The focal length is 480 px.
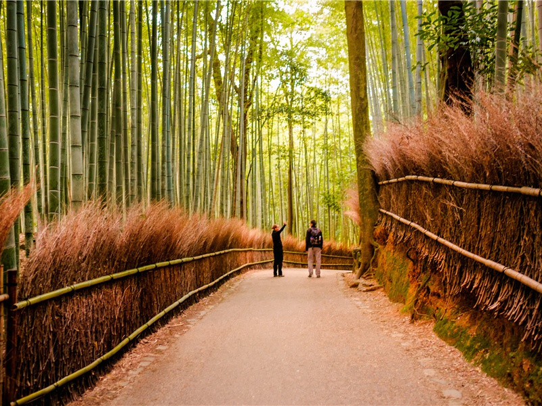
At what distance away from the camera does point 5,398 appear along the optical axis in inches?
88.3

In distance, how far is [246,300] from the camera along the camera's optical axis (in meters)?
6.64

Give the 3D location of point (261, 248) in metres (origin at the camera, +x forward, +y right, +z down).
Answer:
(13.58, -0.28, 1.28)

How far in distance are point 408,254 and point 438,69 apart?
235cm

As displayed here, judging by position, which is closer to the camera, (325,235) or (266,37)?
(266,37)

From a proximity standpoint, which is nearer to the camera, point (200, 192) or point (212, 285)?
point (212, 285)

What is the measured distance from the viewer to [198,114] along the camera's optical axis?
684 inches

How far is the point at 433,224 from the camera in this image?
4614 millimetres

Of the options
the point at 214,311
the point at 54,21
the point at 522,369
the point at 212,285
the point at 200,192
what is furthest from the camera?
the point at 200,192

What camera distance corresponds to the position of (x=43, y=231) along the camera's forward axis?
2931 mm

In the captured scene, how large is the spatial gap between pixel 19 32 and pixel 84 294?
2495 mm

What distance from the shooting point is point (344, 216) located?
68.8 feet

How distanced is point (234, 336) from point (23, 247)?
14.4ft

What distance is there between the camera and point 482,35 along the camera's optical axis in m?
5.04

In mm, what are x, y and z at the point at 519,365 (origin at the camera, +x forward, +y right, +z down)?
(2741, 1409, 919)

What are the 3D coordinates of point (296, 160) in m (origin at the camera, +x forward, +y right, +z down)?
(25.17, 1.32, -2.20)

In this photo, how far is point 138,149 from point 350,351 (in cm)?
398

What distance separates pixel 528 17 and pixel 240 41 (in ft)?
23.4

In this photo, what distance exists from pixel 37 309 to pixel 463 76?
4.68m

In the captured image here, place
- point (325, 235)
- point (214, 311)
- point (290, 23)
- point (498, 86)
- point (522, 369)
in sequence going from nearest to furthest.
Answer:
point (522, 369)
point (498, 86)
point (214, 311)
point (290, 23)
point (325, 235)

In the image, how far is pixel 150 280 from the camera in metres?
4.59

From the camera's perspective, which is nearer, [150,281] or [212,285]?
[150,281]

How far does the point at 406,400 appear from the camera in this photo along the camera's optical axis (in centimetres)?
282
